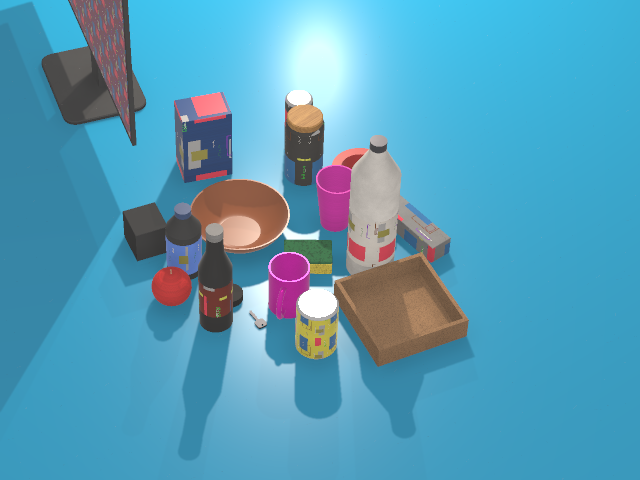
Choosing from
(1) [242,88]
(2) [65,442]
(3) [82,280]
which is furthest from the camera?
(1) [242,88]

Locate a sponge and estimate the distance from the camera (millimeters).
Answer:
(313, 253), 3232 millimeters

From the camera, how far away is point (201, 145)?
3.340 meters

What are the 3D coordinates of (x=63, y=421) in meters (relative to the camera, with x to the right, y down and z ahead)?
(-0.433, 0.307, 2.988)

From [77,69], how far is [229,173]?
1.417ft

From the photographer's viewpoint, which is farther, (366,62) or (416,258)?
(366,62)

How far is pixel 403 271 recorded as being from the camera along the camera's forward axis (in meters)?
3.231

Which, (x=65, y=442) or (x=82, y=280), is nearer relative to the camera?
(x=65, y=442)

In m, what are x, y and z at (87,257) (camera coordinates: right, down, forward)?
(-0.428, 0.032, 3.254)

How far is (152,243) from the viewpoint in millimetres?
3234

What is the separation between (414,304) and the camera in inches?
125.70

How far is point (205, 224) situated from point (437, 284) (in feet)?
1.492

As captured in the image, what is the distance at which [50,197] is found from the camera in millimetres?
3360

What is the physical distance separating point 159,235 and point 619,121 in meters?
0.982

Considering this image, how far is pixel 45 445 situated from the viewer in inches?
116.22

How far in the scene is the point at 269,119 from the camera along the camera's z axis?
3.531 meters

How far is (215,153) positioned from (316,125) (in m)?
0.210

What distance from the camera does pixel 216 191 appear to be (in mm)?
3331
